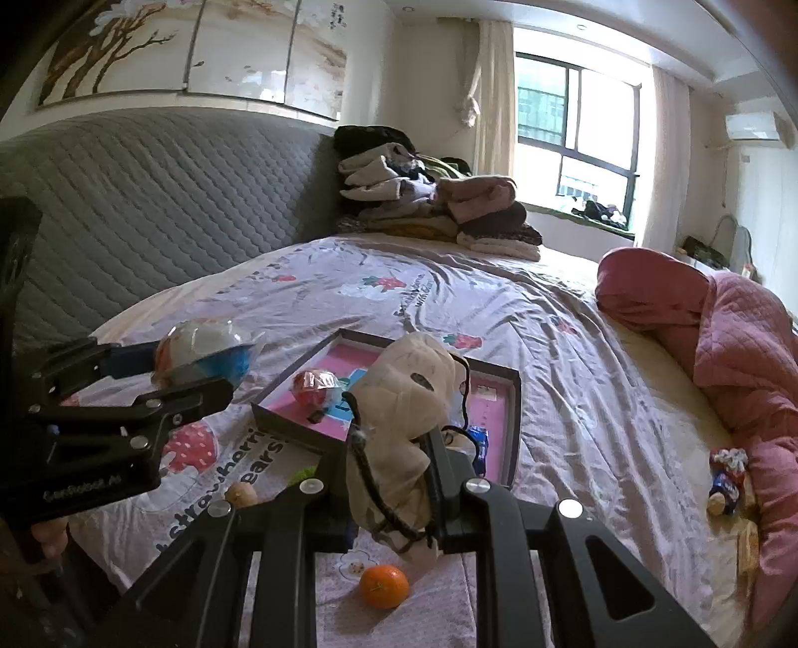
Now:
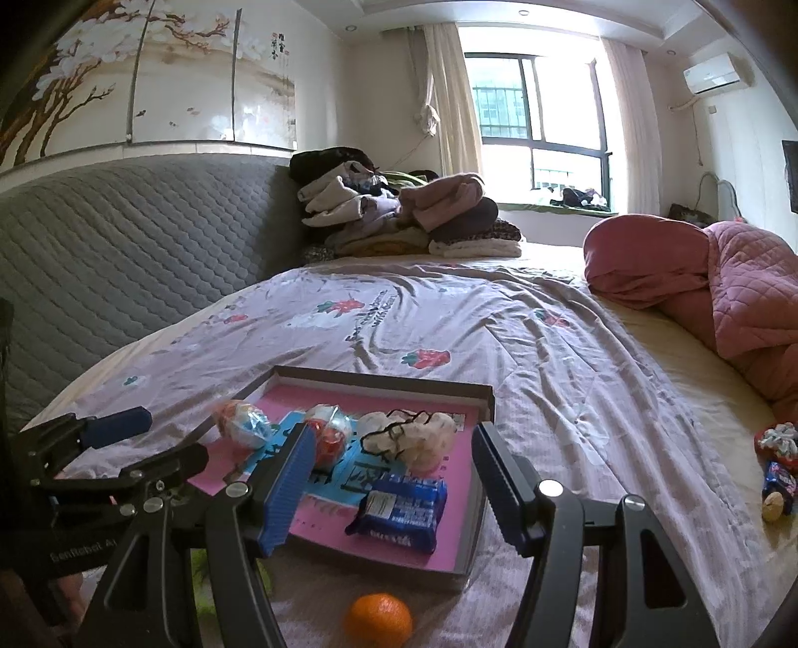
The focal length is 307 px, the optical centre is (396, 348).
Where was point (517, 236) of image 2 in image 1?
[539, 241]
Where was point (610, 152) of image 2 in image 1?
[638, 174]
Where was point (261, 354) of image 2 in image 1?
[318, 315]
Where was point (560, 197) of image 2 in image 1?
[582, 207]
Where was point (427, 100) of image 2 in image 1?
[471, 93]
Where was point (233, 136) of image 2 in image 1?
[283, 99]
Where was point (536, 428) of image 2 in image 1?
[546, 407]
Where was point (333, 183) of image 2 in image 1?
[376, 161]
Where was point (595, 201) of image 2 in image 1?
[614, 217]
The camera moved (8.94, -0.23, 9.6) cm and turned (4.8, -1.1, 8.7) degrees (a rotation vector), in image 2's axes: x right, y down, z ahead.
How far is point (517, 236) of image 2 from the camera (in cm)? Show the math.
Same point in image 1: (539, 241)
Lens distortion: too large to triangulate
Depth ≈ 116.1 cm
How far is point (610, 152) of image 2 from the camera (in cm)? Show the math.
Same point in image 1: (638, 174)
Lens distortion: too large to triangulate
Depth ≈ 217.8 cm
